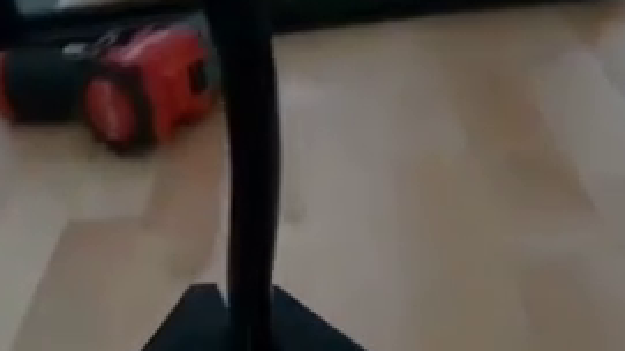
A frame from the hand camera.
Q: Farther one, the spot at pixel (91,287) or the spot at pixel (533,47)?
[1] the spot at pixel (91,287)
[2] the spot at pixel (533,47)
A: 2
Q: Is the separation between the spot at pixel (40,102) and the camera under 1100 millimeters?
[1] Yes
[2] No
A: 1
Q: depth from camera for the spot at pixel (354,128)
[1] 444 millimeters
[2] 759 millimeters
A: 1
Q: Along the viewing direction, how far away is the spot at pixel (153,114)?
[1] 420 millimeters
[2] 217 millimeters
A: 1
